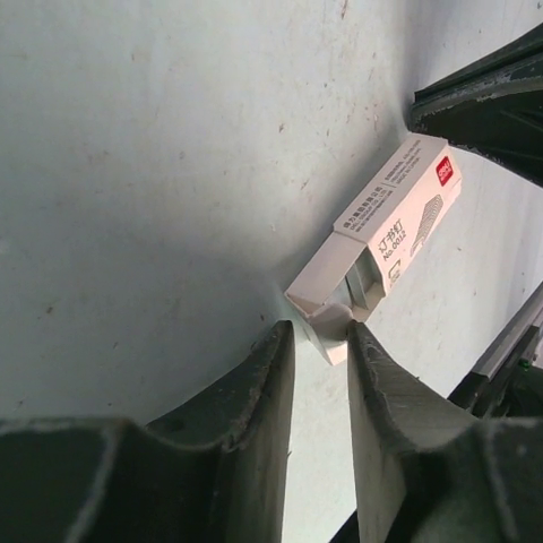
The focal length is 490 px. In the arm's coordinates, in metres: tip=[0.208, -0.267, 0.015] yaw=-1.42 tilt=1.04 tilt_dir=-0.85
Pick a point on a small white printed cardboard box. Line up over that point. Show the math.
Small white printed cardboard box: at (352, 272)
Going straight down, the gripper lands at: (318, 331)
Gap right in the image ≈ 0.015 m
Gap up in the image ≈ 0.015 m
Image right, in the arm's axes = (cos(yaw), sin(yaw)) = (cos(-1.42), sin(-1.42)) = (0.150, -0.989)
Image up, in the arm's axes = (-sin(yaw), cos(yaw)) = (0.989, 0.150)
Move = gap right * image right + gap up * image up = 0.015 * (0.150, -0.989) + 0.015 * (0.989, 0.150) = (0.017, -0.013) m
Goal = tip + move = (0.208, -0.267) + (0.017, -0.013) = (0.225, -0.280) m
Distance to move = sqrt(0.017^2 + (-0.013)^2) = 0.021 m
Lined up to begin with (within 0.02 m)? 0.021 >= 0.02, so no
